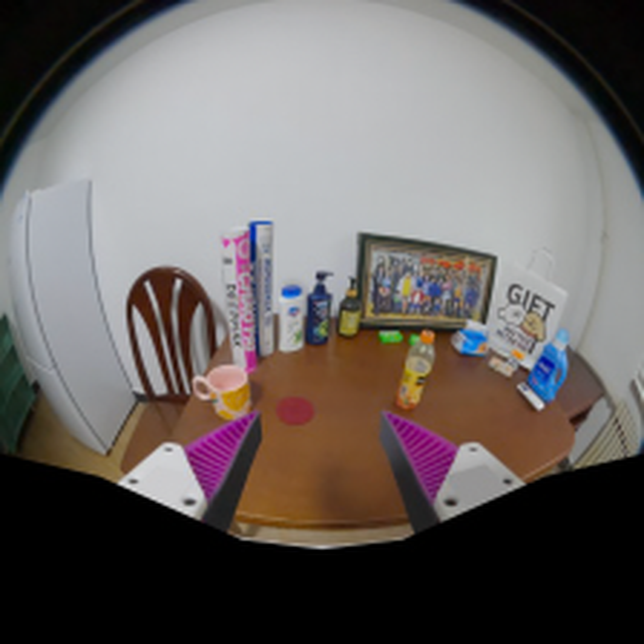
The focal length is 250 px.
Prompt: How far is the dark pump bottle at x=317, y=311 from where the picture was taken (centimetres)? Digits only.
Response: 78.1

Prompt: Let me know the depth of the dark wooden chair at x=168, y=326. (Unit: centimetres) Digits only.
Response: 87.4

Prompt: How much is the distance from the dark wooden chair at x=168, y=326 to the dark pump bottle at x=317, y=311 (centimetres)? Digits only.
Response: 61.7

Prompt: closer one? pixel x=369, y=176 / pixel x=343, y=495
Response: pixel x=343, y=495

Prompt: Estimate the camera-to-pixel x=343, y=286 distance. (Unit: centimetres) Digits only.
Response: 98.8

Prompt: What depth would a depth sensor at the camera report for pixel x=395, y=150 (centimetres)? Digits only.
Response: 74.2

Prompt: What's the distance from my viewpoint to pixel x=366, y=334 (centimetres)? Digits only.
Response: 93.1

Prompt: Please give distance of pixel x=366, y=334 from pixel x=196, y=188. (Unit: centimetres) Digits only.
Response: 87.9

